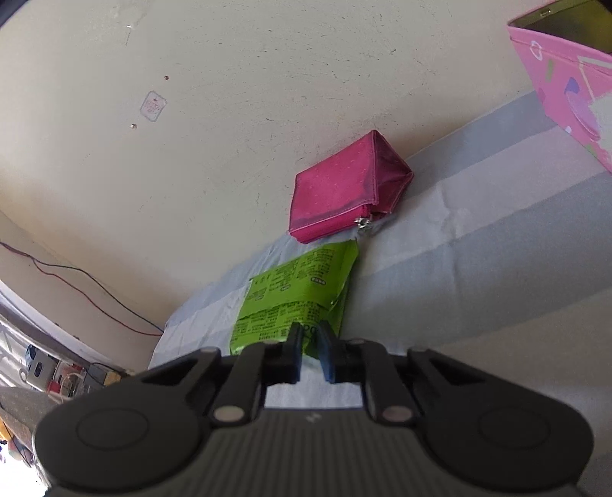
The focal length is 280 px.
> The green packet at <298, 294> — depth?
That's 185mm.
> At what distance from the camera does the pink zip pouch at <344, 191> appear?
The pink zip pouch at <344, 191> sits about 210mm away.
> In terms of depth, which comes first from the camera: the spot at <159, 123> or the wall at <268, 77>?
The wall at <268, 77>, I think.
> Which is nearer to us in this shot, the spot at <498, 138> or the spot at <189, 124>?
The spot at <498, 138> is closest.
> Depth order question: does the spot at <367, 270> come after the spot at <389, 371> going away from the camera? Answer yes or no.
Yes
> How far does the camera sit from the spot at <411, 429>?
53mm, roughly.
